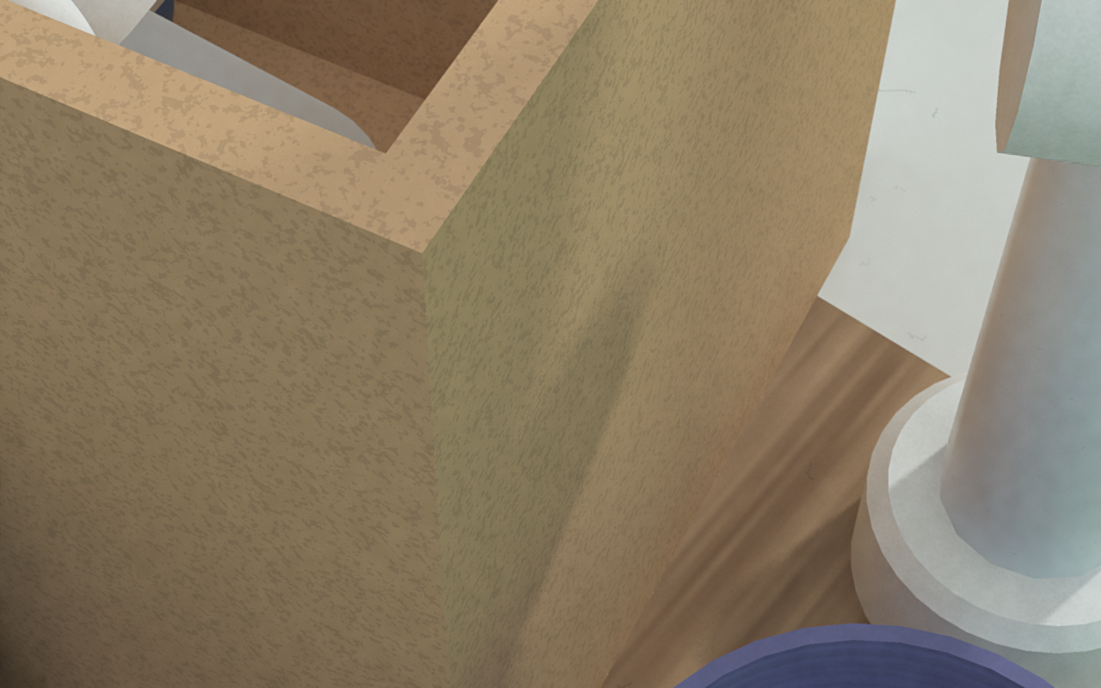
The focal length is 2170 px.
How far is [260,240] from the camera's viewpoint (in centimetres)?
26.9

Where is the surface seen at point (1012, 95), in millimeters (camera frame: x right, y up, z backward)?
(72, 39, -336)

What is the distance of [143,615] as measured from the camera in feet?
1.26

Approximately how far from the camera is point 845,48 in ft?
1.44

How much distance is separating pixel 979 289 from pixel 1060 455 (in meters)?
0.13

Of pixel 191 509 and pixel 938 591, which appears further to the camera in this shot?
pixel 938 591

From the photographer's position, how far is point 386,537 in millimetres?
314

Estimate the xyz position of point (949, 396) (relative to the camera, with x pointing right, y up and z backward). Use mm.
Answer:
(86, -11, -467)

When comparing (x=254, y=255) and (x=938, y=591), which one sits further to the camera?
(x=938, y=591)

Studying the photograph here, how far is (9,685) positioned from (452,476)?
0.19 meters

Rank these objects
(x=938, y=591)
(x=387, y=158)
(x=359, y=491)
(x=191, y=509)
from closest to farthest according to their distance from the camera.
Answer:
(x=387, y=158) → (x=359, y=491) → (x=191, y=509) → (x=938, y=591)

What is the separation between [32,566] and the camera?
0.39 m

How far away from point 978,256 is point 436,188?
300mm

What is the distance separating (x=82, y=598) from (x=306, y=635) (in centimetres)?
5.8

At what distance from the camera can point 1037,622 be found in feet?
1.43

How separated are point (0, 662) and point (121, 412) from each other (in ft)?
0.45

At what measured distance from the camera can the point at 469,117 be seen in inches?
10.47

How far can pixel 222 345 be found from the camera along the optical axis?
294mm

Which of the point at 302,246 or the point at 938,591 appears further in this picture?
the point at 938,591

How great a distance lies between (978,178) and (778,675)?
22.8 cm

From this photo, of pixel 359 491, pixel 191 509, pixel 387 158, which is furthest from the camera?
pixel 191 509

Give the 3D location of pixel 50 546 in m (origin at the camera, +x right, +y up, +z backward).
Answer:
(-0.088, -0.036, -0.381)

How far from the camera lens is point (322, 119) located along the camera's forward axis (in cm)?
44.4
